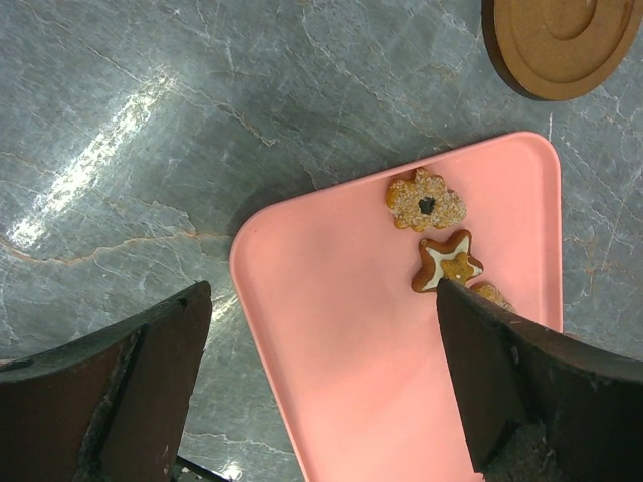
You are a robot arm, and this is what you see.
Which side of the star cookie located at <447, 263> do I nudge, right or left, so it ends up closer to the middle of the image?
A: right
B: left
A

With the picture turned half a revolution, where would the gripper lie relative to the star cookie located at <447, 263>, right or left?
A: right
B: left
A

